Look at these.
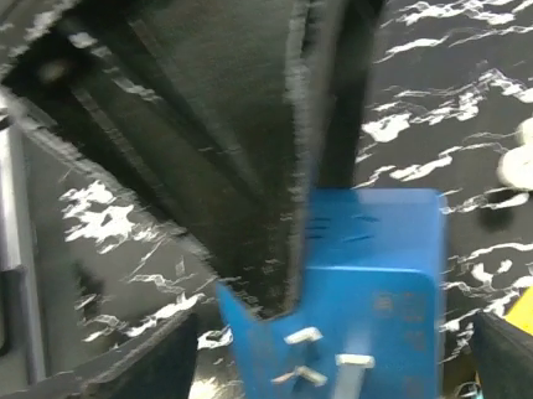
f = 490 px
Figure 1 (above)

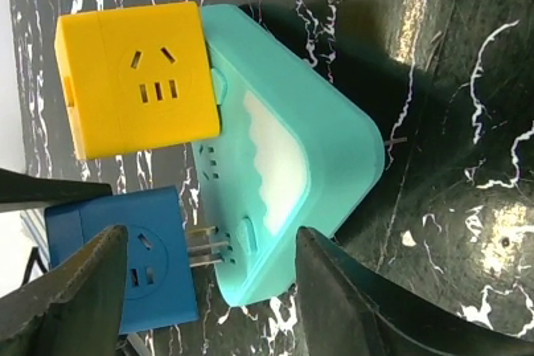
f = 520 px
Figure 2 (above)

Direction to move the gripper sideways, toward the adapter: left.
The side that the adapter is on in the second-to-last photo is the right.
